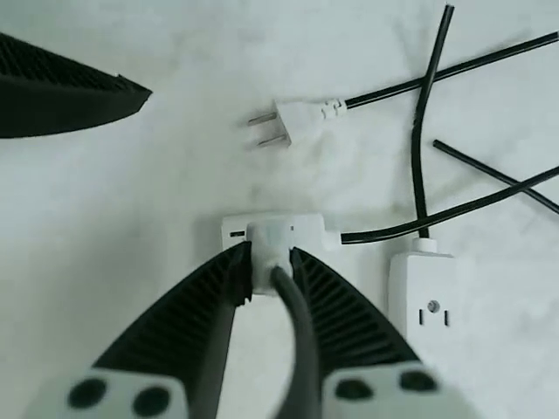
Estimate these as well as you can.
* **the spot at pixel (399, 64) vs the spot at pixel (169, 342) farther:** The spot at pixel (399, 64)
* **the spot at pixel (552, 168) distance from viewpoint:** 22.1 cm
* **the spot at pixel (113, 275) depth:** 19.4 cm
